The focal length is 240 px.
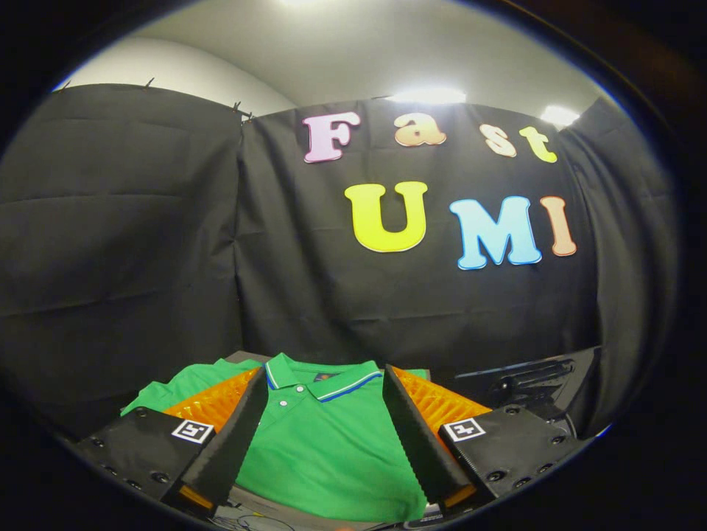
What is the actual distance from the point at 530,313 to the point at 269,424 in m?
0.992

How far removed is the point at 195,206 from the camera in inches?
28.94

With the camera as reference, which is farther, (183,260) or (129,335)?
(183,260)

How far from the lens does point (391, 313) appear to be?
896mm

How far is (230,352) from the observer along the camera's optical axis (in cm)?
82.4

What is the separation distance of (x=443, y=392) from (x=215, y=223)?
96.0cm

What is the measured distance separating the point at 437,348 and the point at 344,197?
2.560 feet

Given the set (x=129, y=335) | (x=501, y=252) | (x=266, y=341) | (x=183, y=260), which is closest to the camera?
(x=129, y=335)

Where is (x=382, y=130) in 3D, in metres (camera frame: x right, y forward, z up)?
(0.151, 0.951, 0.720)

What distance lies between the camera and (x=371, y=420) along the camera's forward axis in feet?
0.719

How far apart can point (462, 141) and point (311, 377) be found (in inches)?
45.27

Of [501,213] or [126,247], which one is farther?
[501,213]

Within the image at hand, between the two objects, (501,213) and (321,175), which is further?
(321,175)

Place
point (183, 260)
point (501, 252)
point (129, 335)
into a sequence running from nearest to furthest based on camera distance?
point (129, 335) < point (183, 260) < point (501, 252)

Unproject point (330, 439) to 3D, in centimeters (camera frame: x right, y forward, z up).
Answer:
(-1.8, 18.1, -20.0)

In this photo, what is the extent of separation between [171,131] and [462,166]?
119.3 cm

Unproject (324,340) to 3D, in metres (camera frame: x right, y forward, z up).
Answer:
(-0.114, 0.928, -0.347)

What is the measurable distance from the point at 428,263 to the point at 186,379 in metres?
0.849

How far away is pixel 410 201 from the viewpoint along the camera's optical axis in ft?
3.015

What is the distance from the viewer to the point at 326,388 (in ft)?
0.951

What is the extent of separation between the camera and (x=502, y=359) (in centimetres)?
77.7

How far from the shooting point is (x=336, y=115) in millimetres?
973

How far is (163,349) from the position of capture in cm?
56.6
